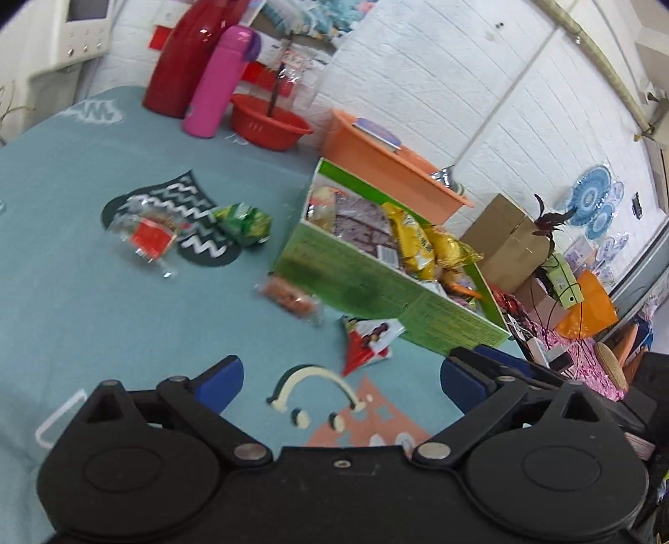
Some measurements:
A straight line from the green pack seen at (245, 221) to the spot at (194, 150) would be 21.3 cm long.
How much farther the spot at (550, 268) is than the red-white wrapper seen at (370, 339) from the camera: 71.2 cm.
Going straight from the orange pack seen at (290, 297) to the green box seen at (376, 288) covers 8.0 cm.
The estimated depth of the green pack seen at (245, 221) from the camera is 28.3 cm.
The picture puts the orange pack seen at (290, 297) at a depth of 26.4 cm.
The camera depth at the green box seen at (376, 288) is 28.8 cm.
